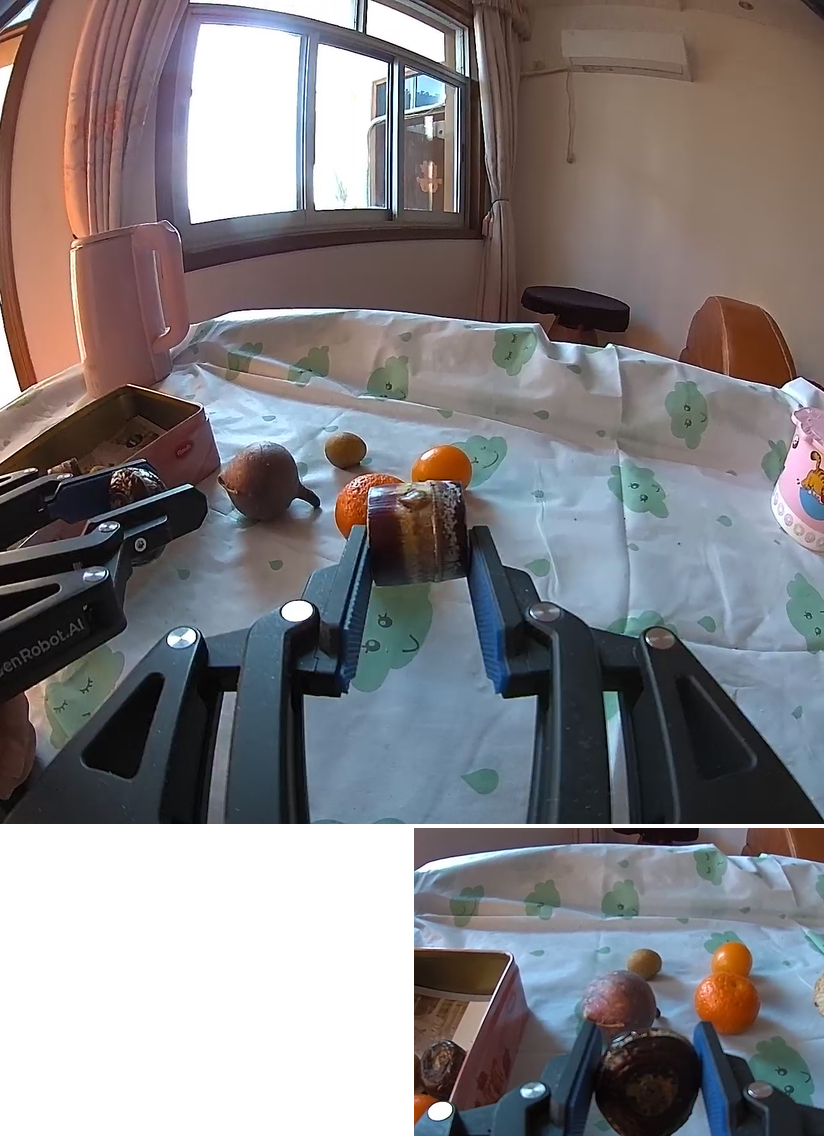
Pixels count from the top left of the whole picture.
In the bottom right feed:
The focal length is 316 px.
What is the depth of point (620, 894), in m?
0.36
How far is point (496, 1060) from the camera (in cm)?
15.3
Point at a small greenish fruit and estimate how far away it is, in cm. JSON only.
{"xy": [644, 964], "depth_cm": 25.7}
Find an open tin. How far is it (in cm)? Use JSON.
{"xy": [501, 1027], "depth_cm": 16.6}
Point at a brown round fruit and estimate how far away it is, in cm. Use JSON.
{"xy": [619, 998], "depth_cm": 18.2}
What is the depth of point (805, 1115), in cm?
7.0
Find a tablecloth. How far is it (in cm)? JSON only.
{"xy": [656, 908], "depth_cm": 36.1}
